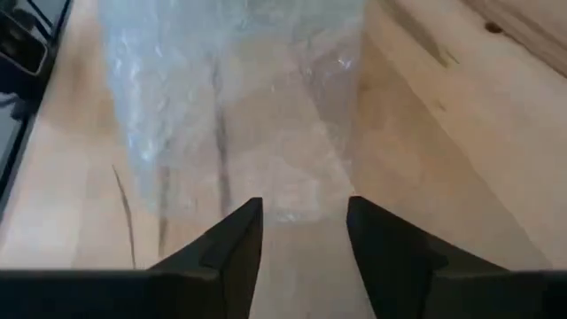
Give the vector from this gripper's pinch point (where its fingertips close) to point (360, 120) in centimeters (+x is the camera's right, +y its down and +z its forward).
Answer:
(2.5, -3.6, 1.9)

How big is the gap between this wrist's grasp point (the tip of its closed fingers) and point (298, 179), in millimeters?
17

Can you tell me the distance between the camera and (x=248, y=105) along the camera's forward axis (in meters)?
0.15

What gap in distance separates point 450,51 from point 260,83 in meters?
0.09

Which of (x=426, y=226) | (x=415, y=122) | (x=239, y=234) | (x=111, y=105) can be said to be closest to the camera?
(x=239, y=234)

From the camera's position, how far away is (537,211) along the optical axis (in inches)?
3.46

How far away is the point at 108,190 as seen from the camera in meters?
0.15

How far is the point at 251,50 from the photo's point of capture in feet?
0.58

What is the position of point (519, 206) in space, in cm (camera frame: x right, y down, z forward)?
(7.6, 1.5, 9.0)

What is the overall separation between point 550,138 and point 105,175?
197mm

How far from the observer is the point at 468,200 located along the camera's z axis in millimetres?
95

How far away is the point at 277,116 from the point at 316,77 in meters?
0.03

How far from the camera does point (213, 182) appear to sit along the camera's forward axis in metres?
0.13

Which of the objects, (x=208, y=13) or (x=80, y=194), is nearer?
(x=80, y=194)

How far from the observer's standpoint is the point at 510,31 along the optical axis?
0.13 m

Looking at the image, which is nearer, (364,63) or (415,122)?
(415,122)

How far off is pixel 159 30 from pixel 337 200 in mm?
197

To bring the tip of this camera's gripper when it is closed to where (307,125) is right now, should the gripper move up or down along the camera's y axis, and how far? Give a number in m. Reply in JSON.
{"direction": "up", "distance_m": 0.035}

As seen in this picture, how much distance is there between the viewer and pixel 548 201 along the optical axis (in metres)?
0.09

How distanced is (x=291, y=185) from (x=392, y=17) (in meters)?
0.11

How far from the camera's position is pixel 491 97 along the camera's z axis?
0.367 feet

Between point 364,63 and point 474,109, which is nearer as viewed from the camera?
point 474,109

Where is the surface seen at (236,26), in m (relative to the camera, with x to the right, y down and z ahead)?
(-0.030, -0.091, 0.194)

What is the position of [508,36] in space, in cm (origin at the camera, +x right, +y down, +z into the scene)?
(10.0, -5.4, 12.5)

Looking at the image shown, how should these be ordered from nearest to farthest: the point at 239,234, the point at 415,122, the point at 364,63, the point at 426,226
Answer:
the point at 239,234, the point at 426,226, the point at 415,122, the point at 364,63

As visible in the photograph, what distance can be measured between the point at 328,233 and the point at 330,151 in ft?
0.12

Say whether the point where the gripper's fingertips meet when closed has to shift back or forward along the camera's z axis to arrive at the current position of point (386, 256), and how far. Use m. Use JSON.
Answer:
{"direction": "back", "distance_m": 0.034}
